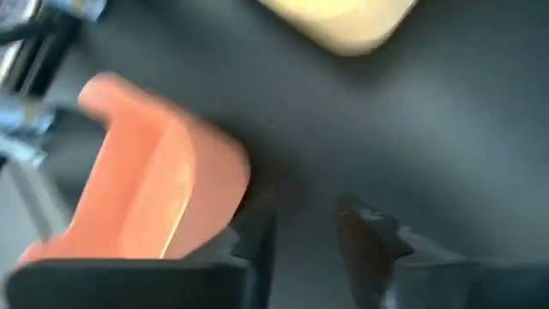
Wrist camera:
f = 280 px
Along the camera's viewing axis, the spot at [404, 39] is 0.26 m out.
The straight-line distance between the spot at [462, 28] and the spot at [28, 52] is 0.71 m.
The depth at the spot at [121, 110] is 0.32 m.
When the spot at [462, 28] and the spot at [28, 52] are compared by camera distance, the farther is the spot at [28, 52].
The spot at [404, 39] and the spot at [121, 110] sit about 0.31 m from each other.
